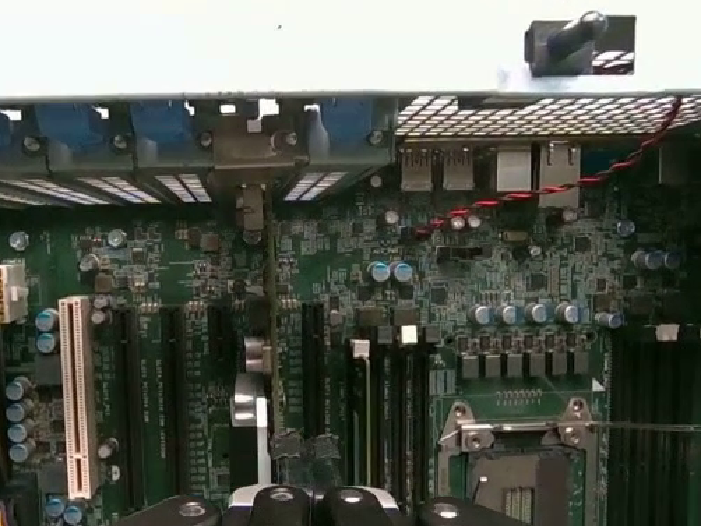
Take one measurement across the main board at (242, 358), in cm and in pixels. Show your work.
Real size ≈ 27.5 cm
Edge pixels: (4, 360), (610, 357)
Size in pixels = √((610 − 4)² + (360 − 357)²) = 606 px
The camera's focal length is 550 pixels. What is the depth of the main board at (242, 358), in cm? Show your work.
Depth = focal length × real size / size in pixels = 550 × 27.5 / 606 = 25.0 cm
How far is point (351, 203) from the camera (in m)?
0.242
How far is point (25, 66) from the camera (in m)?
0.089
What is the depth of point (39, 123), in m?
0.117
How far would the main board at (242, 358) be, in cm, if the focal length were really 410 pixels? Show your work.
Depth = focal length × real size / size in pixels = 410 × 27.5 / 606 = 18.6 cm
